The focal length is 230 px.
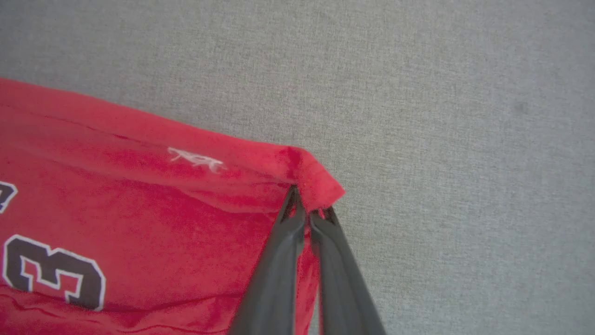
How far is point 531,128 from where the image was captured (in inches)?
6.65

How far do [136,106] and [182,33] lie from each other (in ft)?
0.210

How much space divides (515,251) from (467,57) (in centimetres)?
14.8

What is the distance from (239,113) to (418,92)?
0.427 feet

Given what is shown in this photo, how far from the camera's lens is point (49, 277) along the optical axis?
0.149 metres

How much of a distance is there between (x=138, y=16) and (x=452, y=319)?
1.046ft

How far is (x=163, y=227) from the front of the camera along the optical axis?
0.152 m

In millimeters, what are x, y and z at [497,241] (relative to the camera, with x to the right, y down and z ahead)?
(141, 53, 160)

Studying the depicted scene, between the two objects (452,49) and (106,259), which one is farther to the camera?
(452,49)

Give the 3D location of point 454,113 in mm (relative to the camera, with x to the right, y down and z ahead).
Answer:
(114, -39, 166)

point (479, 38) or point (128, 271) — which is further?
point (479, 38)

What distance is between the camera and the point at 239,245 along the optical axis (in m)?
0.152

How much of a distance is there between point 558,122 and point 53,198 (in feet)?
1.238

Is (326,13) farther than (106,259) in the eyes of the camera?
Yes

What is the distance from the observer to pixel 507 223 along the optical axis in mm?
161

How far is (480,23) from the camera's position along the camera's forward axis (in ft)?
0.593

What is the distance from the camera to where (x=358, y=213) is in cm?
15.5

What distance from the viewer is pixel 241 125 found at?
0.524ft

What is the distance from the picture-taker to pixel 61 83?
0.528 ft

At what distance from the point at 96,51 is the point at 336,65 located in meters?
0.179

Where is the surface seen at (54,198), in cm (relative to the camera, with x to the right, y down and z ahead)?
(-16.8, 2.2, 15.1)
